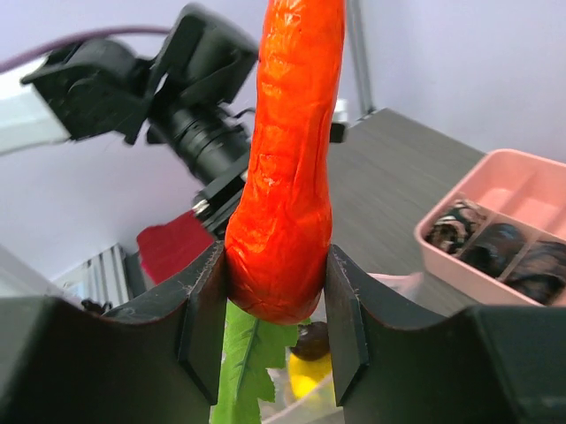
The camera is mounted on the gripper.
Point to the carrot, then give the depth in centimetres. <287, 159>, 11.7 centimetres
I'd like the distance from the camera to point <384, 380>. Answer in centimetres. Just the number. 6.5
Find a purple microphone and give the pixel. not in this picture
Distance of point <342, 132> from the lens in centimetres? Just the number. 30.8
